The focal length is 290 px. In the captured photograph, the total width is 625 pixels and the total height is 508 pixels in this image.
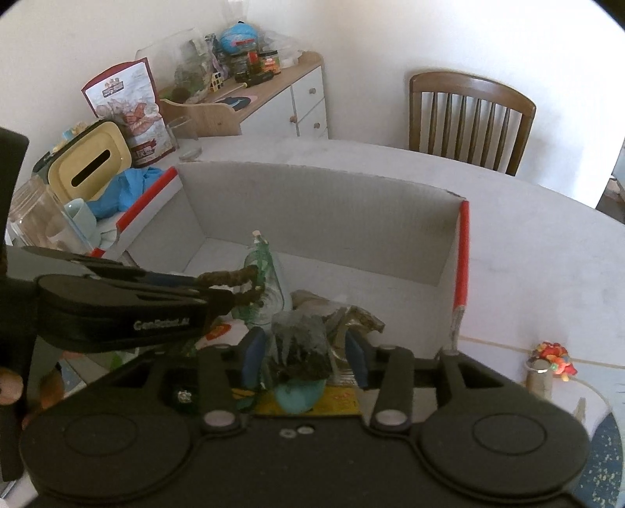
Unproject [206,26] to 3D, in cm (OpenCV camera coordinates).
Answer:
(-35.2, -83.7, 70.7)

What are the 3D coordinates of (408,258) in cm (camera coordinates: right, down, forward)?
(9.0, -0.8, 24.7)

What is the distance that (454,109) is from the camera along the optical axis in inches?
31.30

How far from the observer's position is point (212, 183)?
27.1 cm

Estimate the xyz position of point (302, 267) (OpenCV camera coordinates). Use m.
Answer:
(-0.004, 0.000, 0.297)

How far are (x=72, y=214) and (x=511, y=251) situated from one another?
0.608 meters

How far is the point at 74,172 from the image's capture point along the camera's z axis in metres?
0.366

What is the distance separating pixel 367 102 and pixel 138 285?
3.561 ft

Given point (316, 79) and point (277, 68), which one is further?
point (316, 79)

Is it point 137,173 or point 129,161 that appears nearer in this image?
point 137,173

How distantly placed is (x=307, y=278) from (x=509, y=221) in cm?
27.3

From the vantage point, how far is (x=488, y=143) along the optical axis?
2.692 feet

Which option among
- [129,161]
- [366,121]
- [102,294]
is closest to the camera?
[102,294]

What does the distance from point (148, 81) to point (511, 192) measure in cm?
64.8

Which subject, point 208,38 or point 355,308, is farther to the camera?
point 208,38

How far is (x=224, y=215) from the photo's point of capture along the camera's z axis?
0.302 meters

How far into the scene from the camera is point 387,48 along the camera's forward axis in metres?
0.760

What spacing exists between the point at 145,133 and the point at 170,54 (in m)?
0.316

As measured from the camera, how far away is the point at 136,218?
0.232 meters

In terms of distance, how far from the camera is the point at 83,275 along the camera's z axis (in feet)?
0.383

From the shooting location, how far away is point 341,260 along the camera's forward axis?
28.6 cm

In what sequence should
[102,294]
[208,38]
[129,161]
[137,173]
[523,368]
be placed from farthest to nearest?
[208,38] → [129,161] → [137,173] → [523,368] → [102,294]

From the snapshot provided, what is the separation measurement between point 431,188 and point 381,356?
144 millimetres
